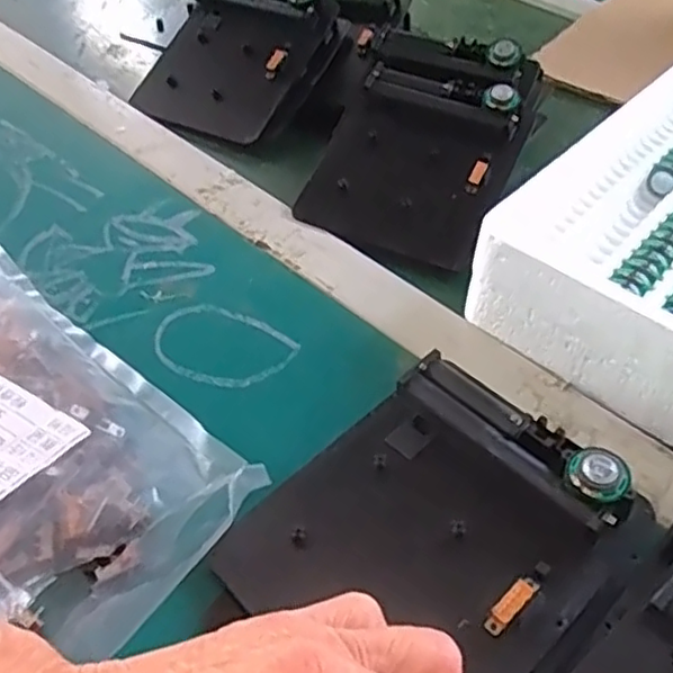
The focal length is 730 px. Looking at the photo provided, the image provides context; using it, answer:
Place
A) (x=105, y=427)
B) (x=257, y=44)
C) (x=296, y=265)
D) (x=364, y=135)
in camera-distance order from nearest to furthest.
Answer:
(x=105, y=427) → (x=296, y=265) → (x=364, y=135) → (x=257, y=44)

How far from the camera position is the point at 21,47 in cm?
58.1

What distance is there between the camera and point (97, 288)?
383mm

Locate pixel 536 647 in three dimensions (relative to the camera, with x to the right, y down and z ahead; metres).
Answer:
(0.066, 0.103, 0.243)

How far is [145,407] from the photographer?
0.31 metres

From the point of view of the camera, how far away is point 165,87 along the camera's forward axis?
52.9 cm

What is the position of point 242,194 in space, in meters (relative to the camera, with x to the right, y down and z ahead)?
(-0.058, -0.087, 0.447)

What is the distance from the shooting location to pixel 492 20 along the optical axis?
2.246 feet

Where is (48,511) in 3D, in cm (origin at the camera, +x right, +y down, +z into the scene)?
(-10.8, 6.6, 27.7)

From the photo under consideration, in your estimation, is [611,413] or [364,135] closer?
[611,413]

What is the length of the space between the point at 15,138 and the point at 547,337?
364mm

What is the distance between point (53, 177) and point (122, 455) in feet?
0.77

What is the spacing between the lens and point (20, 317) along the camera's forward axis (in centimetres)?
34.0

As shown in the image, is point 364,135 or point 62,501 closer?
point 62,501

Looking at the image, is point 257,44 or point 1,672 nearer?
point 1,672

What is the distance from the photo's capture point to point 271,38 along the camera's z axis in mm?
514

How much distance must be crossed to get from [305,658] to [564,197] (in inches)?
11.20

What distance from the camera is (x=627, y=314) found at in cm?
31.4

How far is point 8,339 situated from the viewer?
0.33m

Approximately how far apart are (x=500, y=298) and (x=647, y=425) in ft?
0.29

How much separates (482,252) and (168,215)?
0.622ft

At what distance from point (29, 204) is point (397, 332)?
0.774ft

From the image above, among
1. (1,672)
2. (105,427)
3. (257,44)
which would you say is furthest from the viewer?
(257,44)
